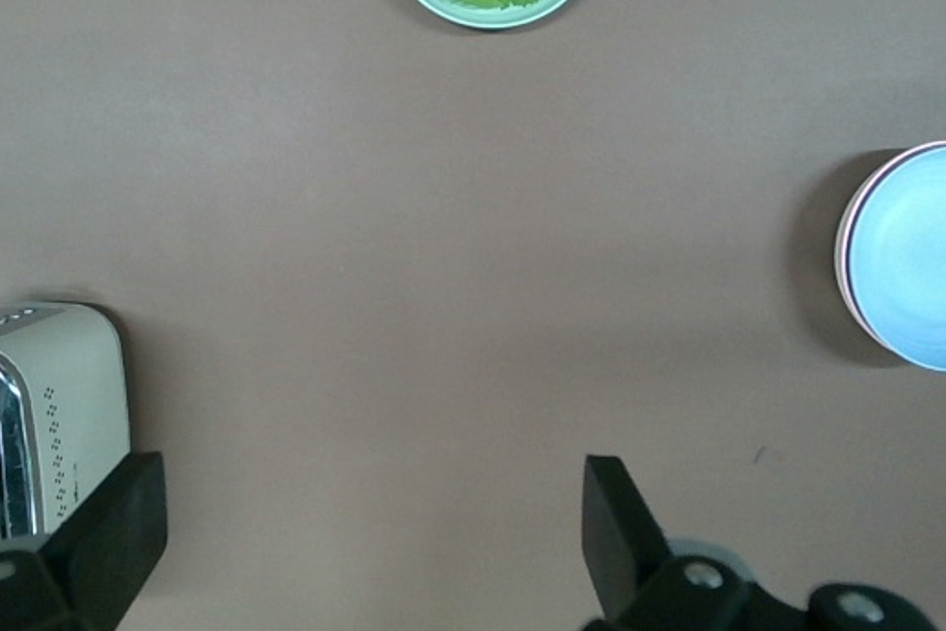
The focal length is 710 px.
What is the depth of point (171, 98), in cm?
65.2
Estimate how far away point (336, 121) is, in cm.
65.2
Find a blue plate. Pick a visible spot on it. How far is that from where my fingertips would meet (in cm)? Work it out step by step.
Where the fingertips would meet: at (373, 498), depth ≈ 16.4 cm
Blue plate: at (923, 235), depth ≈ 63.8 cm
Ahead = object depth - fingertip depth = 63.8 - 16.4 = 47.4 cm
Right of the fingertips ≈ 46.8 cm
Down from the fingertips ≈ -5.7 cm
Distance = √(ahead² + right² + down²) = √(47.4² + 46.8² + (-5.7)²) = 66.9 cm
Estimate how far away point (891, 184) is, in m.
0.630
